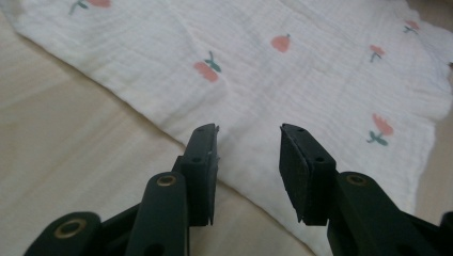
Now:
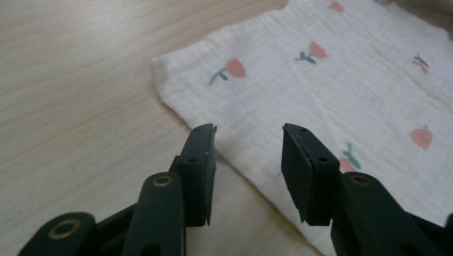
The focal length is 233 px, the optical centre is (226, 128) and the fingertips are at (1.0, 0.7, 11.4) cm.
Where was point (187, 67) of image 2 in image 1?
[47, 2]
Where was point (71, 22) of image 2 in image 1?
out of view
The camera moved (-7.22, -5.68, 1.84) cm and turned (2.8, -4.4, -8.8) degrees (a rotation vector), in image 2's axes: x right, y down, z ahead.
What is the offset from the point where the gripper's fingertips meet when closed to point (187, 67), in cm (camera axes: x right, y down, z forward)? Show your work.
Same point in image 1: (47, 2)
Lens distortion: small
Corrected for the turn = (47, 2) rotated by (-2.8, 4.4, 8.8) degrees = (96, 0)
Shift in x = 96 - 187 = -91 px
Pixels from centre = 96 - 226 = -130 px
Depth = (focal length · move right - pixels from centre · move ahead) / shift = (233 · (-7.22) - (-130) · 1.84) / (-91) = (-1682.26 - (-239.2)) / (-91) = -1443.06 / (-91) = 15.9 cm
Right of the camera = (x - centre x) · depth / focal length = (187 - 226) · 15.9 / 233 = -2.7 cm
Down from the camera = (y - centre y) · depth / focal length = (67 - 128) · 15.9 / 233 = -4.2 cm
From the fingertips = (right, down, depth) - fingertips = (-2.7, -4.2, 15.9) - (1.0, 0.7, 11.4) = (-3.7, -4.9, 4.5) cm
Would the fingertips close on that exact spot? no
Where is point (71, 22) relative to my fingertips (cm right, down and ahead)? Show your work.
Same point in image 1: out of view, so can't triangulate
Depth ≈ 15.7 cm
Right of the camera ≈ -10.6 cm
Down from the camera ≈ -7.2 cm
From the fingertips = (right, down, depth) - fingertips = (-10.6, -7.2, 15.7) - (1.0, 0.7, 11.4) = (-11.6, -7.9, 4.3) cm
Would the fingertips close on that exact spot? no
